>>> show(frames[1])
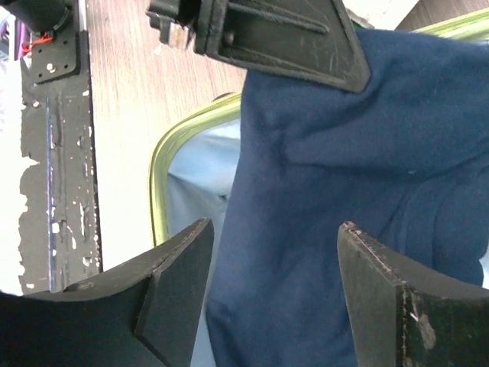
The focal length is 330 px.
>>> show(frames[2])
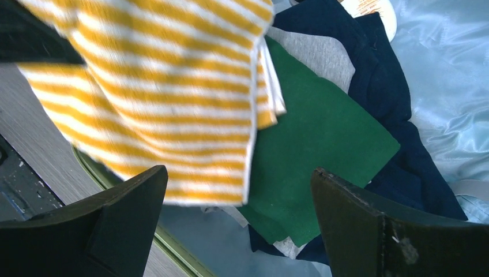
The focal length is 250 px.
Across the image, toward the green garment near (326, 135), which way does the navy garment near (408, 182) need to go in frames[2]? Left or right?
Left.
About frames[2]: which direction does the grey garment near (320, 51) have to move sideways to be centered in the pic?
Left.
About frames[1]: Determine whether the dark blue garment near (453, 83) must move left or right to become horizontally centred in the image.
Left.
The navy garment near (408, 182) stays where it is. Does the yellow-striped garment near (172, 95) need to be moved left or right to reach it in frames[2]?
Right.
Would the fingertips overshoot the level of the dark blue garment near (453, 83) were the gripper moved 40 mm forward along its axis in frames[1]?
No.
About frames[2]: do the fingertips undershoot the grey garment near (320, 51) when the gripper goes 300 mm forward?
No.
